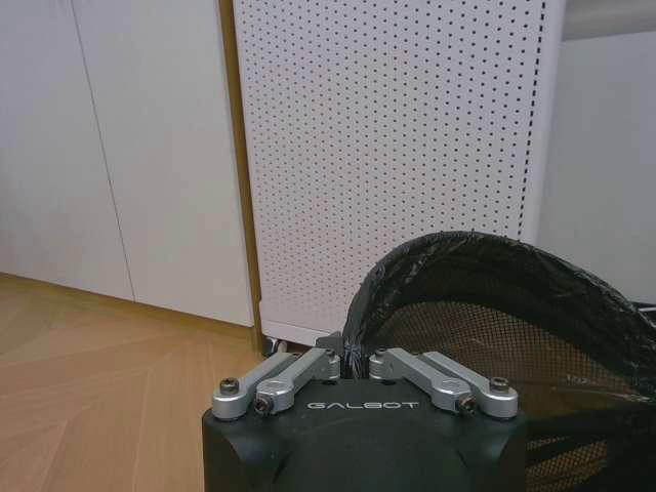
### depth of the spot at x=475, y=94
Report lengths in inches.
23.9

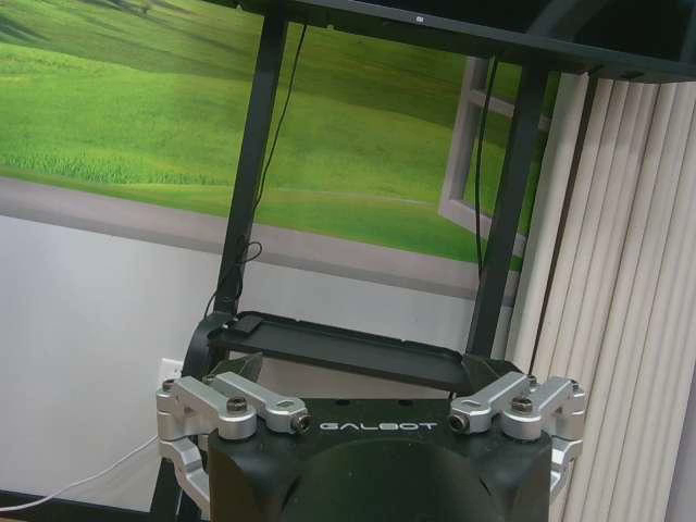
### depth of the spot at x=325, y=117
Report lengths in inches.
37.0

